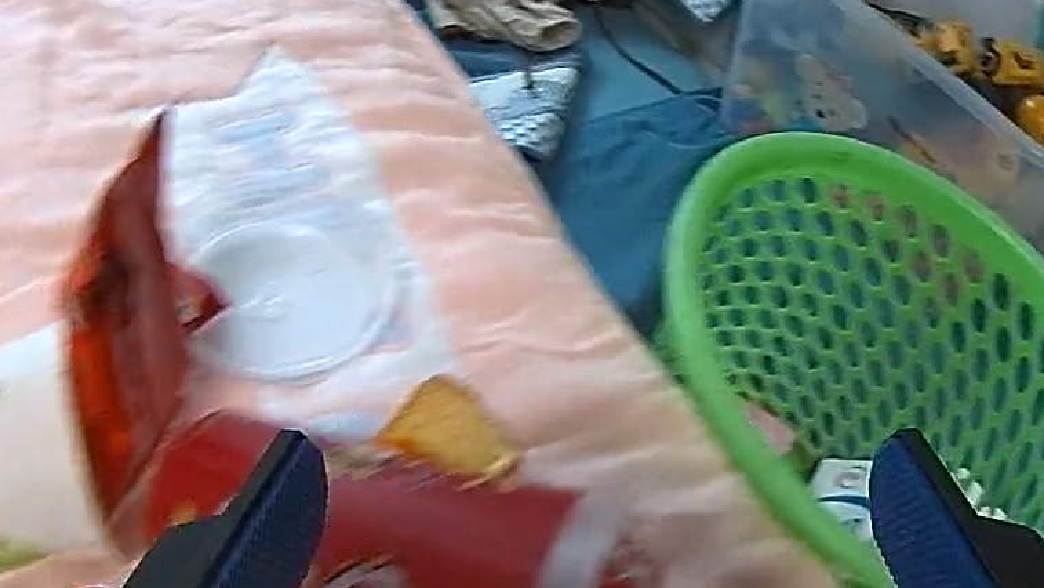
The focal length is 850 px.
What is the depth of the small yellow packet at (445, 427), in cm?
27.9
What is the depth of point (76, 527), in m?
0.179
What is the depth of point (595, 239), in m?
0.800
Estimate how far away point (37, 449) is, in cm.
17.8
